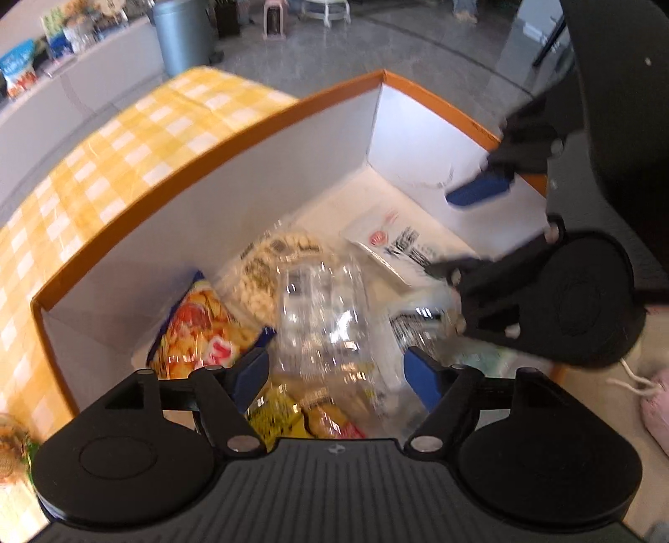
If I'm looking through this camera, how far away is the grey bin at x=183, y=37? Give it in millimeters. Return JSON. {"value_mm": 874}
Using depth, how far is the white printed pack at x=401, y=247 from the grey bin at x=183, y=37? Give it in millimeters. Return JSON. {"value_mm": 1338}
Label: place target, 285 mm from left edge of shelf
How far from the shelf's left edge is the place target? The place target is 285 mm from the shelf's left edge.
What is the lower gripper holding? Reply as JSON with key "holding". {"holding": "clear plastic bottle or container"}
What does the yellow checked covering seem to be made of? It seems to be made of fabric.
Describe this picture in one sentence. Black robot grippers reach into an open white box with an orange-brown rim, which holds various packaged items and sits by a yellow checked cloth.
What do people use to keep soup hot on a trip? A thermos flask
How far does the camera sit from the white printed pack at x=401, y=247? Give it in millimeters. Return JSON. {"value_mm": 244}
